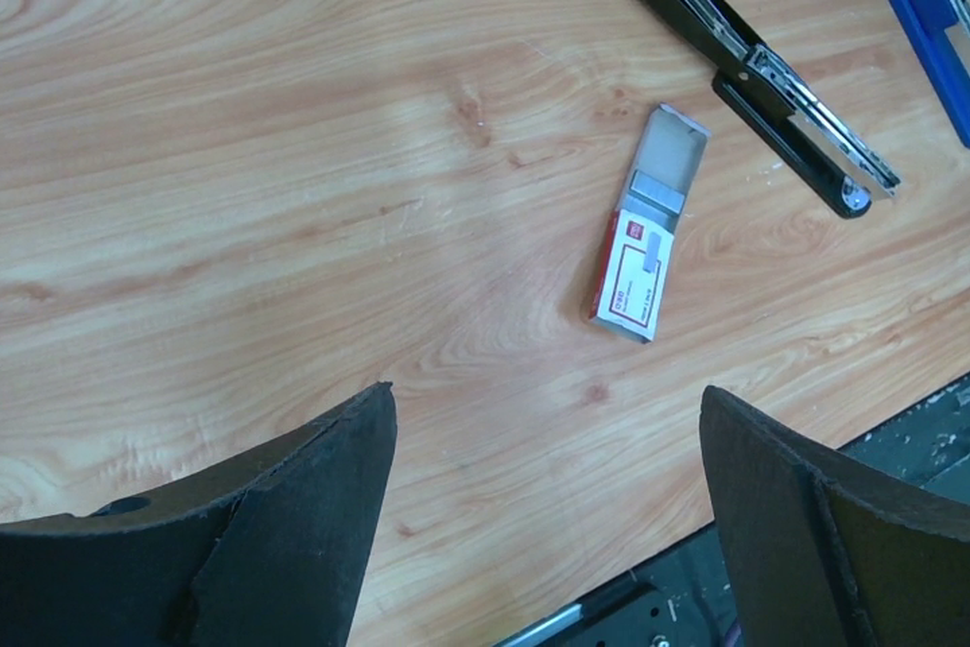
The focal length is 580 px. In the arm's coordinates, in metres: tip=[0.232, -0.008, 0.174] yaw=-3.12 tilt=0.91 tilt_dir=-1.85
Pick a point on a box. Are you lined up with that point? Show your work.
Box: at (674, 140)
Spot straight below the gripper: (430, 349)
Error right in the picture ≈ 0.145 m
Error up in the picture ≈ 0.125 m
Picture right, in the arm's axes = (cos(yaw), sin(yaw)) = (cos(-3.12), sin(-3.12)) = (-1.000, -0.022)
Picture up, in the arm's axes = (-sin(yaw), cos(yaw)) = (0.022, -1.000)
Move = error right × picture right + error up × picture up = 0.145 × (-1.000, -0.022) + 0.125 × (0.022, -1.000) = (-0.142, -0.128) m
Goal = tip + move = (0.232, -0.008) + (-0.142, -0.128) = (0.090, -0.136) m
Distance to move = √((-0.142)² + (-0.128)²) = 0.191 m
Lined up (within 0.02 m)? 0.191 ≥ 0.02, so no
